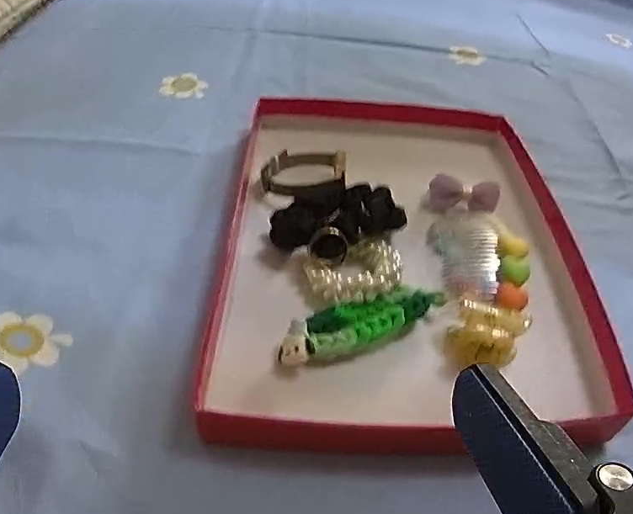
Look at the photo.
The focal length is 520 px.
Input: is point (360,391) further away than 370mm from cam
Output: no
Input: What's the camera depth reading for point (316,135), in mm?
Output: 410mm
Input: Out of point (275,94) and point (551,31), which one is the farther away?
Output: point (551,31)
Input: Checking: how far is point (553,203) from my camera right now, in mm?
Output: 332mm
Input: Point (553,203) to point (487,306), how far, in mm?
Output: 118mm
